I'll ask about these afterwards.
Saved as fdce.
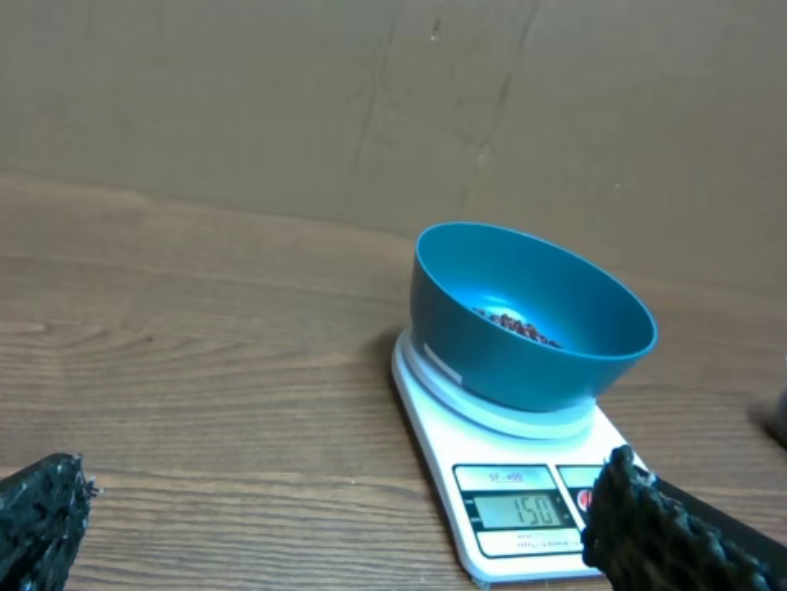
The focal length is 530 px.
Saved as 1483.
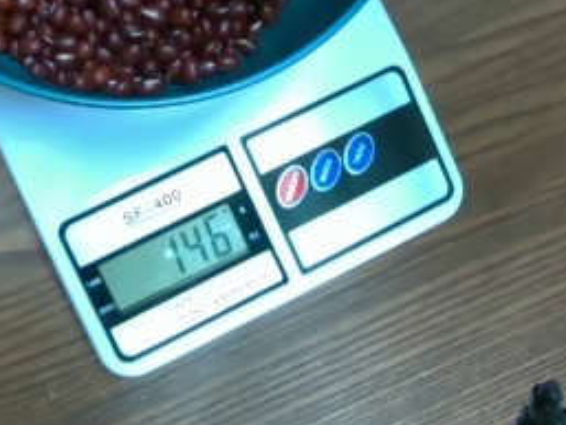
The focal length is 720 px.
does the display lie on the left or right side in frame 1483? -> left
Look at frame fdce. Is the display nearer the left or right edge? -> right
